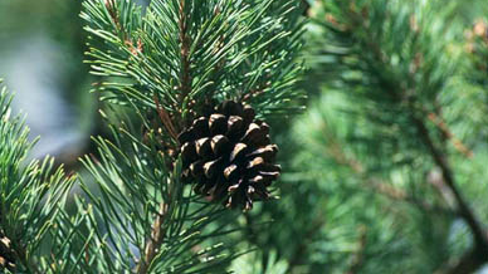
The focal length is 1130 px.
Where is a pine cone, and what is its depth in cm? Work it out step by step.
Location: (229, 155)
Edge pixels: (205, 111), (253, 201)
Size in pixels = sqrt((253 - 205)^2 + (201 - 111)^2) = 102 px
Real size ≈ 4.7 cm
Depth = focal length * real size / size in pixels = 1130 * 4.7 / 102 = 52.1 cm
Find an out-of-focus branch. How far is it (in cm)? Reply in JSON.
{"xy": [455, 191], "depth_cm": 72.4}
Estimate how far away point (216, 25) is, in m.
0.51
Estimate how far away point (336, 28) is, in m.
0.67
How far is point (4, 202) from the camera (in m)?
0.52
